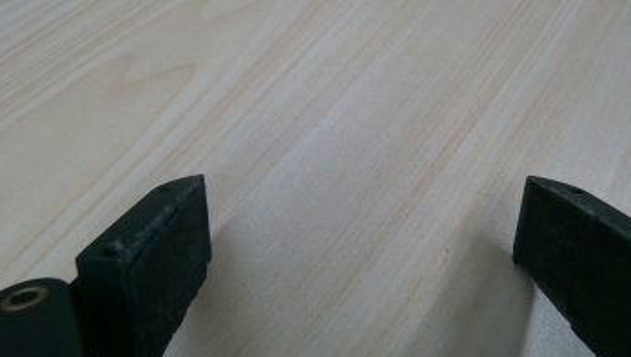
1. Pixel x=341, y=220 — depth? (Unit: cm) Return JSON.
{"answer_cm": 11.0}
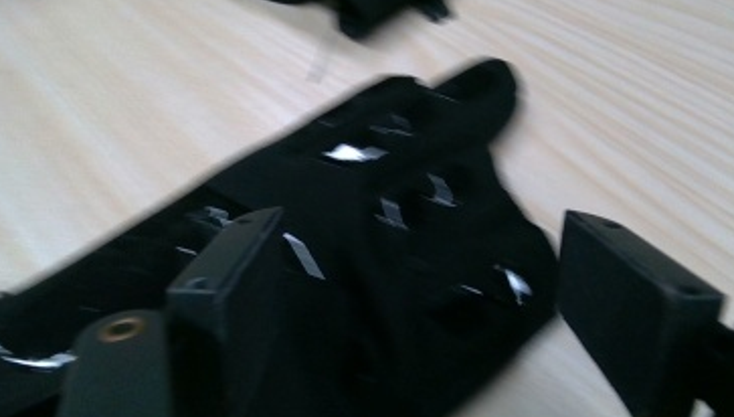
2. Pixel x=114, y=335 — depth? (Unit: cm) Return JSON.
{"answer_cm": 6.1}
